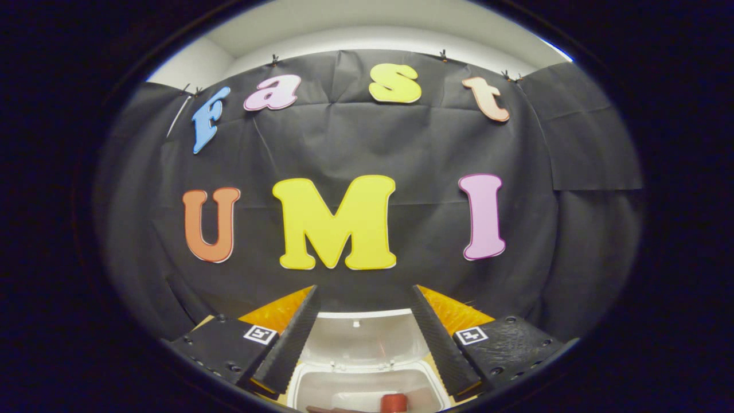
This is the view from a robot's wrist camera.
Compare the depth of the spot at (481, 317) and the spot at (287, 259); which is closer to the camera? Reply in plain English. The closer one is the spot at (481, 317).
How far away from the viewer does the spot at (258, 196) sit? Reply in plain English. The depth is 487 millimeters.
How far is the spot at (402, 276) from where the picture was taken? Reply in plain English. Depth: 509 millimeters.
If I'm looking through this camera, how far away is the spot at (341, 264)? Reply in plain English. Somewhere near 502 millimeters.
